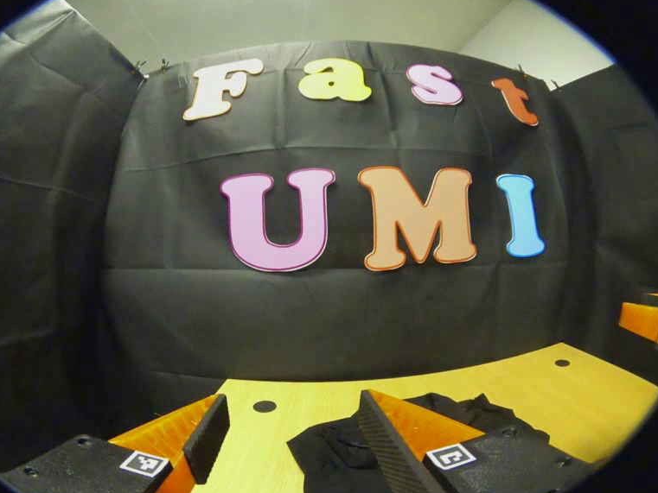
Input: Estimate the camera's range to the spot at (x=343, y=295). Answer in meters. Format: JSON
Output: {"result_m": 0.668}
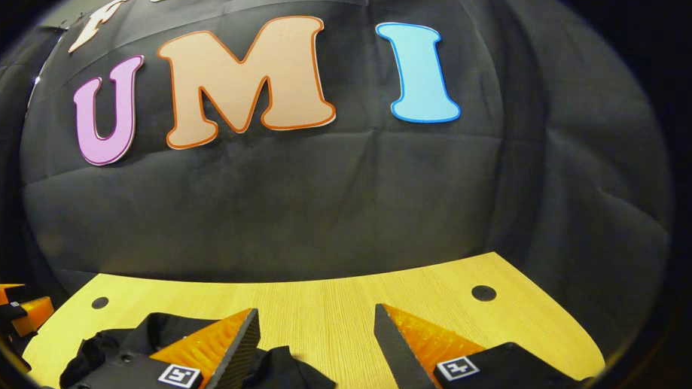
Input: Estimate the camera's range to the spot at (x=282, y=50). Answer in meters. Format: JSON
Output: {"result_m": 0.408}
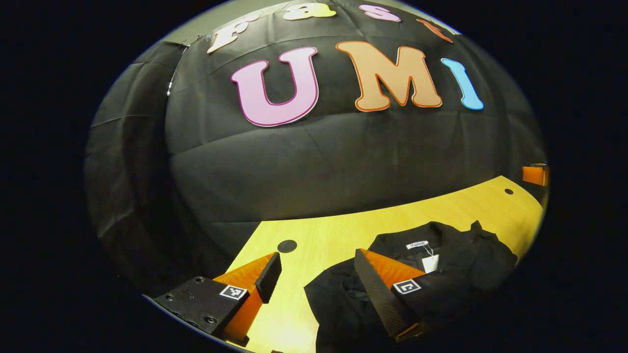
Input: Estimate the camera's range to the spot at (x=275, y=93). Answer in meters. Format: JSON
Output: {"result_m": 0.393}
